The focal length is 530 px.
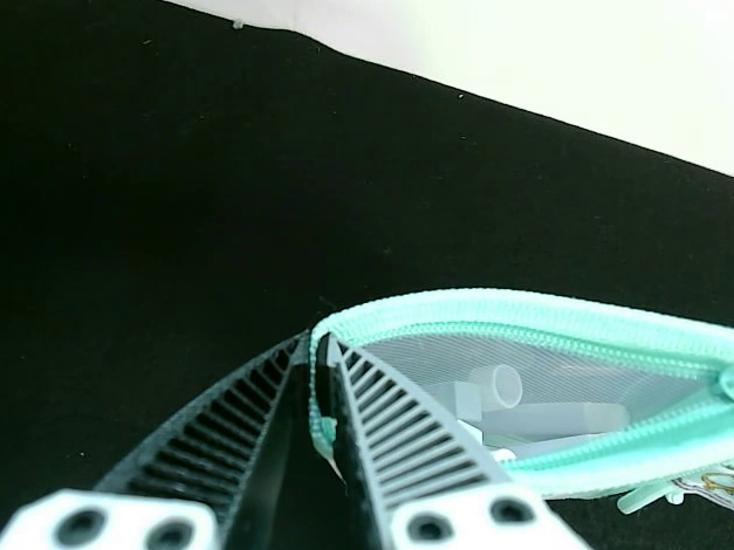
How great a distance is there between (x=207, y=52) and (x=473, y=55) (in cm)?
14.5

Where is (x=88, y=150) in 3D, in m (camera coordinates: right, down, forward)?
(-0.142, -0.063, 0.269)

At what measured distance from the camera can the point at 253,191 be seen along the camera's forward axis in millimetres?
274

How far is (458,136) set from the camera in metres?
0.286

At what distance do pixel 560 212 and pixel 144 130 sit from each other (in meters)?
0.222

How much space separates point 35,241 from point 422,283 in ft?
0.634

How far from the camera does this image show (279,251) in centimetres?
27.1

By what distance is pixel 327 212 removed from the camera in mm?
275

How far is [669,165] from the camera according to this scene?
11.47 inches

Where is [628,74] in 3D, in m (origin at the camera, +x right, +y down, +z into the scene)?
(0.147, -0.113, 0.299)

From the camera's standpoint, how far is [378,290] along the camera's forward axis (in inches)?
10.62

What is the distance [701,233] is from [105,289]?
0.311 m

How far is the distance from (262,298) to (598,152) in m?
0.197

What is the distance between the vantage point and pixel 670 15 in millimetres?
304

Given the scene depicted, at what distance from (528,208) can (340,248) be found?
10.3 centimetres

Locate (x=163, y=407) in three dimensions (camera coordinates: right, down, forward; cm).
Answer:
(-9.7, 6.3, 25.3)

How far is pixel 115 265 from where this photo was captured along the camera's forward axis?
0.863ft

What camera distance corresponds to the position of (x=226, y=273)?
0.267 meters
